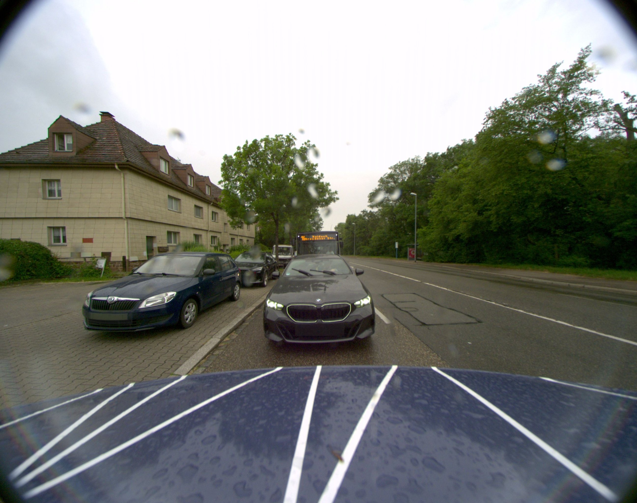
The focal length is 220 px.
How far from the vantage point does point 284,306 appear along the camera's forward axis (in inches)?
136

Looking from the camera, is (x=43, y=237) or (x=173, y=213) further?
(x=173, y=213)

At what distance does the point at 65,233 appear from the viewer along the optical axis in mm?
12837

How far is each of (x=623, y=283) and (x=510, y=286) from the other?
18.9ft

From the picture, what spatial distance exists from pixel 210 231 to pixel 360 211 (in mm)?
54851

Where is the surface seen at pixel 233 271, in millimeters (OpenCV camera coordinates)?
(-2588, 521, 6680)

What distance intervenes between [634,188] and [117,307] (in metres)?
22.5

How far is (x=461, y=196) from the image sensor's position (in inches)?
881

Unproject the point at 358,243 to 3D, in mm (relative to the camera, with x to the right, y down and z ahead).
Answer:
(13804, -3938, 79712)

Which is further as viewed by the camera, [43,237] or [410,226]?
[410,226]

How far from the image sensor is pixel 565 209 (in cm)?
1477

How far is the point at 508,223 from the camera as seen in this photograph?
18349 mm

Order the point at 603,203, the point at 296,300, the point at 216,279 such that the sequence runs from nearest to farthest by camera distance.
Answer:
1. the point at 296,300
2. the point at 216,279
3. the point at 603,203

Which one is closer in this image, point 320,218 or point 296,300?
point 296,300

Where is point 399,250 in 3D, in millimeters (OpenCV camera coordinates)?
(17273, -803, 48192)

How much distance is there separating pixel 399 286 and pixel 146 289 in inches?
353

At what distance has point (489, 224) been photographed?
20.8 metres

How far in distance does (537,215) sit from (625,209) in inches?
202

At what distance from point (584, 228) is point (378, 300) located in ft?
55.1

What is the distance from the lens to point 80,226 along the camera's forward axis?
12.8 metres

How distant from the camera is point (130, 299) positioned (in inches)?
147

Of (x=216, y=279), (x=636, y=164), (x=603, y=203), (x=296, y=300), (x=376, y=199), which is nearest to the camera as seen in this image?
(x=296, y=300)

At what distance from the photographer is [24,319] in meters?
5.22
